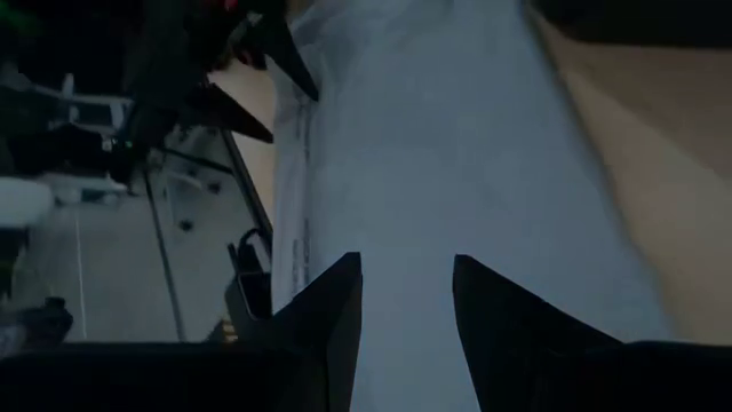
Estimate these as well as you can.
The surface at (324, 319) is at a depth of 7 cm.
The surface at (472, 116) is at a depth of 23 cm.
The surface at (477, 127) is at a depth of 23 cm.
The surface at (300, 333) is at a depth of 6 cm.
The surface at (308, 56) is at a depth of 32 cm.
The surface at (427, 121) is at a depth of 25 cm.
